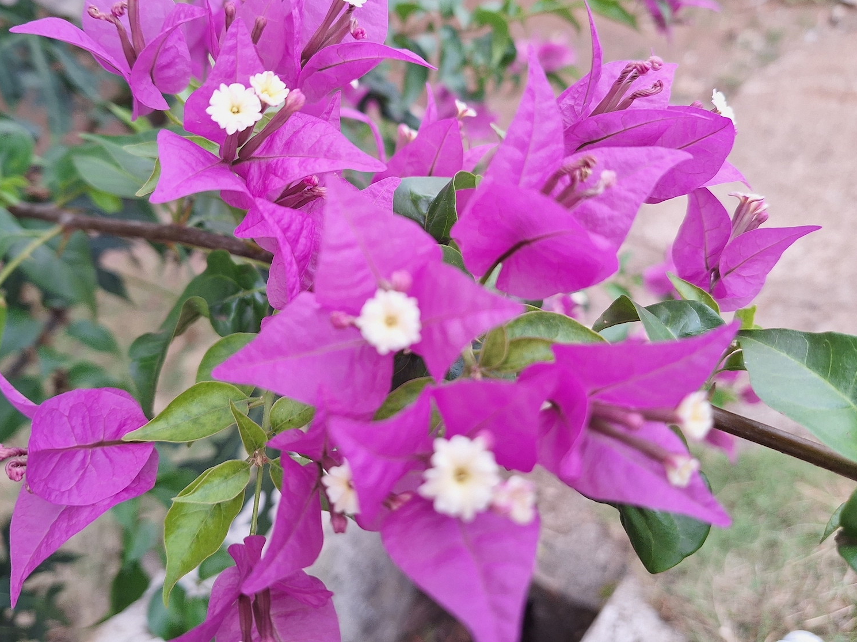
Looking at this photo, is the brown stem at (786,444) or the green leaf at (195,301) farther from where the picture was taken? Answer in a sentence.
Answer:
Comparing how far the brown stem at (786,444) and the green leaf at (195,301) are from the camera, the farther is the green leaf.
I'd like the distance from the camera to the light green leaf at (193,414). In millimetres, please. Answer in a sentence.
Answer:
The light green leaf at (193,414) appears at a camera distance of 199 mm.
